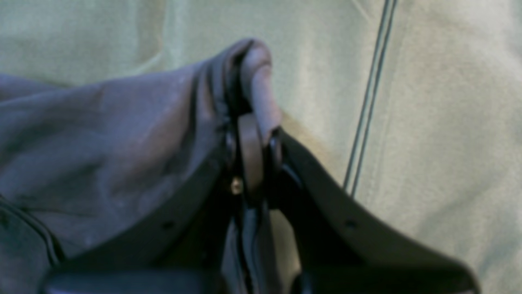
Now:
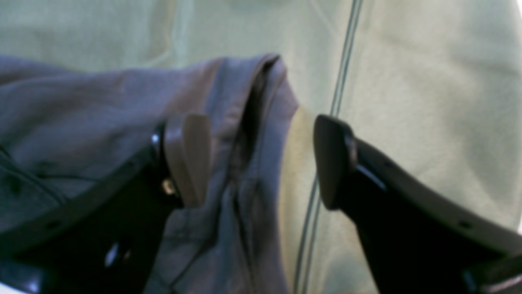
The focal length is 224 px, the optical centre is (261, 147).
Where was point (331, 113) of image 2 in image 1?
[360, 122]
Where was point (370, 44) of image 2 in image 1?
[413, 28]
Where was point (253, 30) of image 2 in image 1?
[261, 20]
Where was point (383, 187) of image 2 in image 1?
on the gripper
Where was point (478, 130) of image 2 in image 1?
out of view
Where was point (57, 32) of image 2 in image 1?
[38, 37]
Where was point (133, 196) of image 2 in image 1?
on the gripper
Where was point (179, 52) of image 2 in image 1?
[173, 53]
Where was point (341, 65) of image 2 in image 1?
[374, 59]
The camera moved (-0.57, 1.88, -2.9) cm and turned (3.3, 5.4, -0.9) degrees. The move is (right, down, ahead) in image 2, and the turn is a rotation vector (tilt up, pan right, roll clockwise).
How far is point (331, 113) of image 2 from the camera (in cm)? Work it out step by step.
Match in image 1: (360, 122)
Lens distortion: small
Without the rotation = (360, 122) rotated by (-3.3, -5.4, 0.9) degrees = (336, 137)
Shift in y = 137 − 113 = 24 px
Pixels from centre = 137 − 147 = -10 px
Depth = (focal length × move down − pixels from centre × move ahead) / shift = (224 × 1.88 − (-10) × (-2.9)) / 24 = (421.12 − 29) / 24 = 392.12 / 24 = 16.3 cm
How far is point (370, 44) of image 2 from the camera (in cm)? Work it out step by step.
Match in image 1: (413, 28)
Lens distortion: small
Without the rotation = (413, 28) rotated by (-3.3, -5.4, 0.9) degrees = (382, 52)
Shift in x = 382 − 370 = 12 px
Pixels from centre = 382 − 261 = 121 px
Depth = (focal length × move right − pixels from centre × move ahead) / shift = (224 × (-0.57) − 121 × (-2.9)) / 12 = (-127.68 − (-350.9)) / 12 = 223.22 / 12 = 18.6 cm
